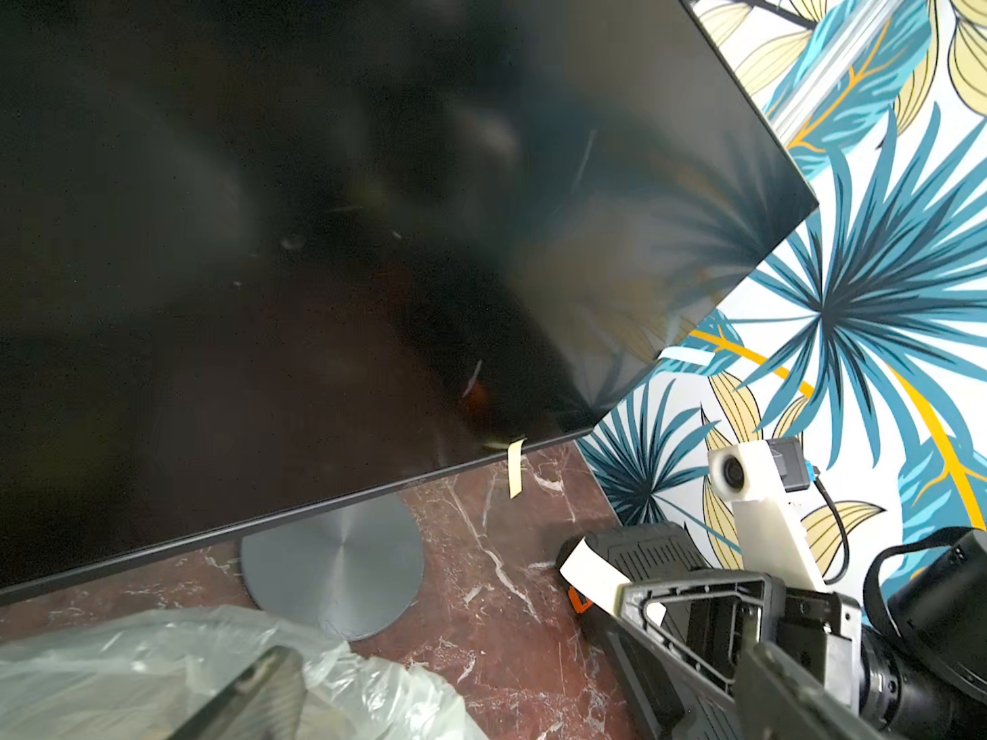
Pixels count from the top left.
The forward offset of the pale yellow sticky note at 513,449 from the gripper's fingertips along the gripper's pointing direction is 36.7 cm.
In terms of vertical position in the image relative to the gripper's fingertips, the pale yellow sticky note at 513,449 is further up.
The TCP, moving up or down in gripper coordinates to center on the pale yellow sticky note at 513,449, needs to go 18.2 cm down.
